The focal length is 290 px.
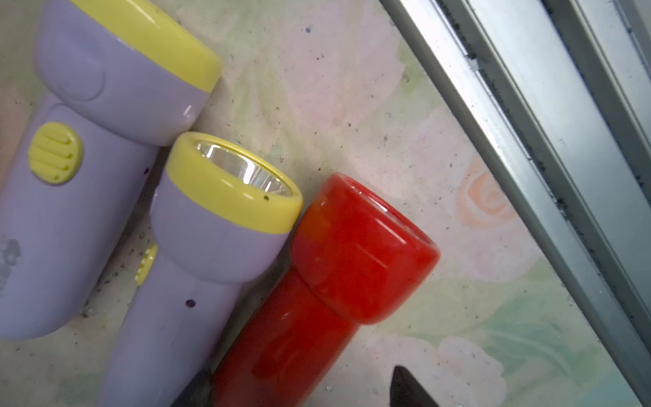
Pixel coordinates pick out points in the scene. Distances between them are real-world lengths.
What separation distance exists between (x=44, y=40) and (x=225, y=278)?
0.076 metres

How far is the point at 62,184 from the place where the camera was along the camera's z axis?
0.077 metres

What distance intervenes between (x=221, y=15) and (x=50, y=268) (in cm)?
10.0

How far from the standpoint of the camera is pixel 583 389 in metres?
0.156

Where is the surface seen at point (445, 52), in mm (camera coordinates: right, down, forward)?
(45, -54, 115)

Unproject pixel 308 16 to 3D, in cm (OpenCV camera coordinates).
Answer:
(-0.7, -6.5, 10.7)

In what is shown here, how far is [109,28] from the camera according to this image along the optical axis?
0.066 meters

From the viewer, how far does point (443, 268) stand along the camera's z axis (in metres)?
0.135

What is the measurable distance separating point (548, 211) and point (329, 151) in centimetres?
9.8

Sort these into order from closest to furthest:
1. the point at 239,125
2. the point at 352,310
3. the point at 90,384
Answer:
the point at 352,310
the point at 239,125
the point at 90,384

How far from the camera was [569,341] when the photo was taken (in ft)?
0.488

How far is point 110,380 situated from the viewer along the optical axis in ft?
0.327

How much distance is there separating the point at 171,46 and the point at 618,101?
16.3 cm

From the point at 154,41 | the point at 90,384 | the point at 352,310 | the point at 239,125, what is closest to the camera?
the point at 154,41

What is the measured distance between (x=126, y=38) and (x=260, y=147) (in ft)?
0.184

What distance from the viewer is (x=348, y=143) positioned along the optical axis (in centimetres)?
11.9

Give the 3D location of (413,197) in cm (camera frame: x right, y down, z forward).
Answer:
(3.7, -0.2, 12.6)

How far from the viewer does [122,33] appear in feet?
0.218

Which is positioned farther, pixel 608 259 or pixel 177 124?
pixel 608 259

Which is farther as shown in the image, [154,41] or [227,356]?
[227,356]

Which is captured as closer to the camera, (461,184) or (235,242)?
(235,242)

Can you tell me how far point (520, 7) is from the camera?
4.47 inches

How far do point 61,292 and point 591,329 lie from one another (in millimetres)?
228
